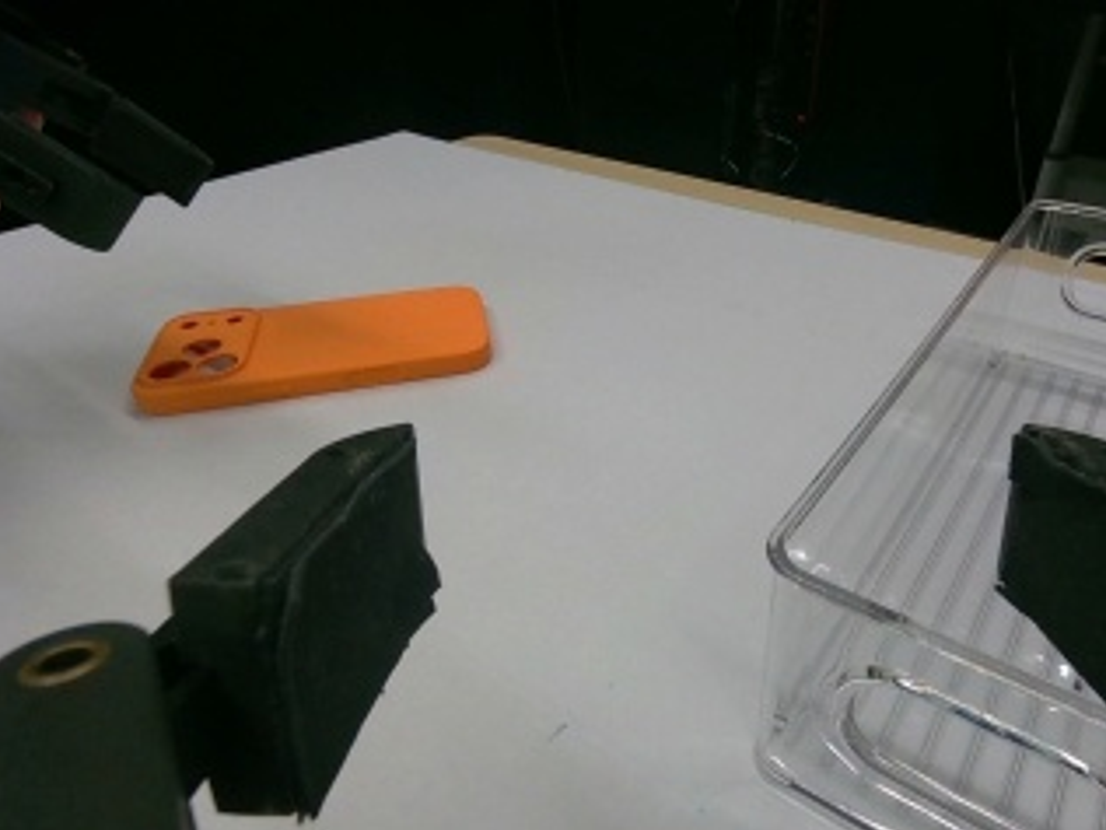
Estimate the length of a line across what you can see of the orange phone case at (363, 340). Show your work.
Real span ~ 14.7 cm
Opposite edges: (143, 368), (483, 325)
Span in pixels = sqrt((483 - 143)**2 + (368 - 325)**2) = 343 px
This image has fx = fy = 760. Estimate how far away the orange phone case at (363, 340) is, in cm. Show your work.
Distance = focal length * real span / span in pixels = 760 * 14.7 / 343 = 32.6 cm
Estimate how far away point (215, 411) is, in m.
0.324
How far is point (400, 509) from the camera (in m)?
0.086
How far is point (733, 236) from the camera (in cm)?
48.7
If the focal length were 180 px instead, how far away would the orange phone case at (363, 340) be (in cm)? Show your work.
Distance = focal length * real span / span in pixels = 180 * 14.7 / 343 = 7.7 cm
